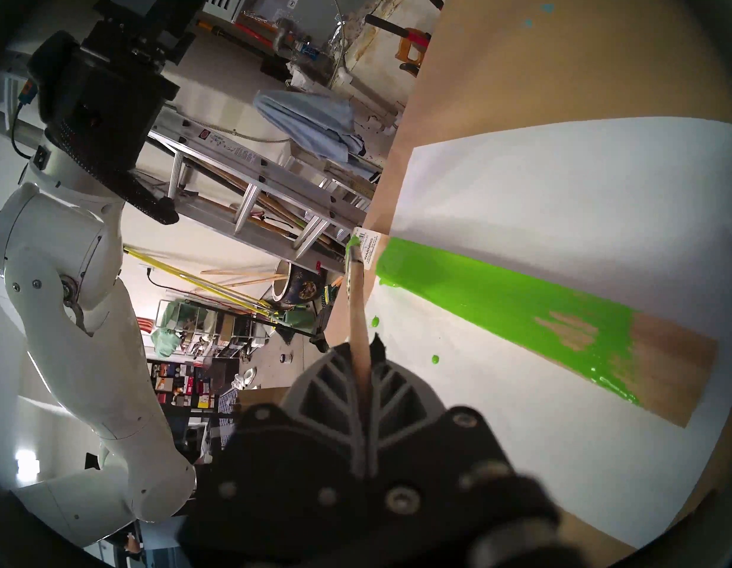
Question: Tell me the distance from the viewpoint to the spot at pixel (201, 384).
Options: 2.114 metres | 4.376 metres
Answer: 4.376 metres

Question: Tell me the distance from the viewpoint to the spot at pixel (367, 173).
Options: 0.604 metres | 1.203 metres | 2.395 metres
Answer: 1.203 metres

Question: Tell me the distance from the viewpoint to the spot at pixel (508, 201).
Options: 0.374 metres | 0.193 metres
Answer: 0.193 metres

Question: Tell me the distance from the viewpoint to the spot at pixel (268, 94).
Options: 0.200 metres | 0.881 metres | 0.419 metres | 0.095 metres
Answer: 0.881 metres

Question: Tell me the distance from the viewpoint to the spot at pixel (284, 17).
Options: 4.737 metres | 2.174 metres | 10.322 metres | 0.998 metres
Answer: 0.998 metres

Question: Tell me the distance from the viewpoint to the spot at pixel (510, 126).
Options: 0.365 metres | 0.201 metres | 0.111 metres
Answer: 0.201 metres

